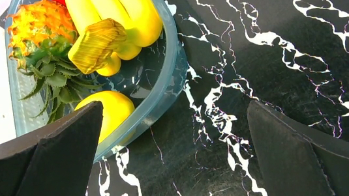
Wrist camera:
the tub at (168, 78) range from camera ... 0.216 meters
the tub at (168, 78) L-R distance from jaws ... left: 0.005 meters
